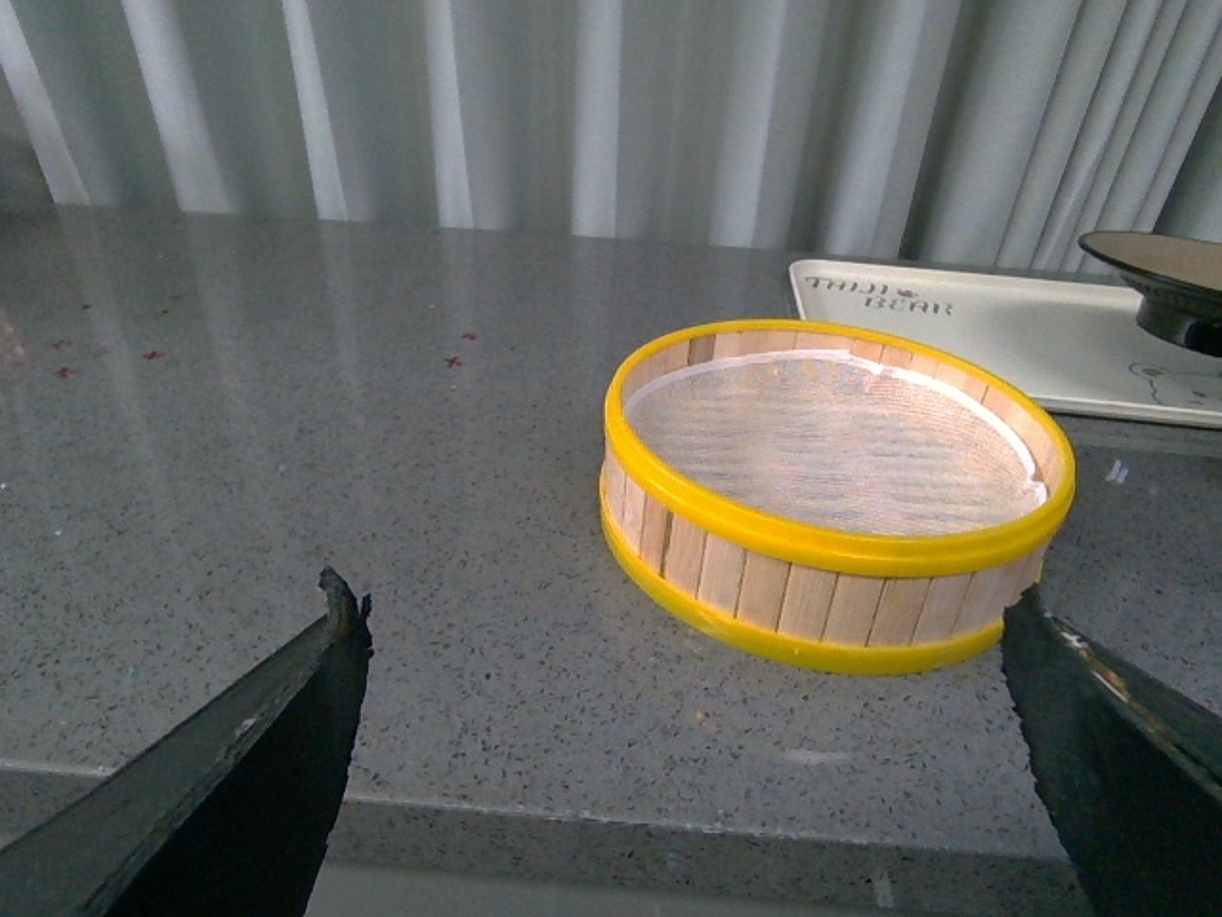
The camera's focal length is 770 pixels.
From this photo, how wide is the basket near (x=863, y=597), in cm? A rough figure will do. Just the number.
18

